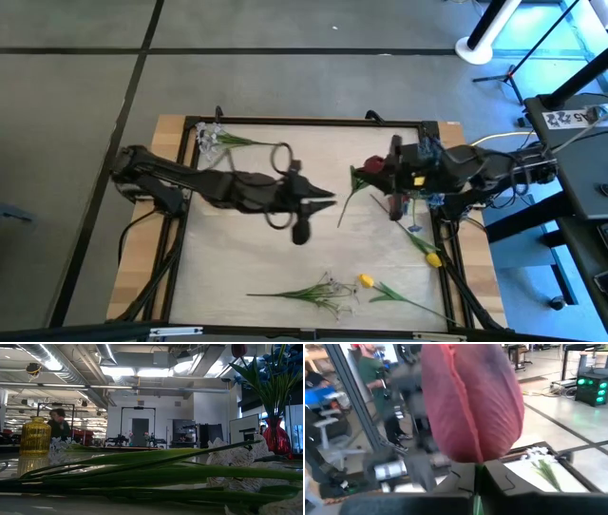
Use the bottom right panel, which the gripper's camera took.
the dark red tulip located at (470, 401) distance from viewpoint:
0.07 m
pixel (452, 396) to pixel (313, 485) dist:
1.63 m
nearer of pixel (340, 348) and pixel (313, 485):
pixel (340, 348)
pixel (550, 405) depth estimate:
3.15 m
pixel (525, 379) camera range:
4.79 m
front-most of pixel (452, 396), pixel (334, 412):
pixel (452, 396)
camera depth of pixel (539, 389):
4.01 m
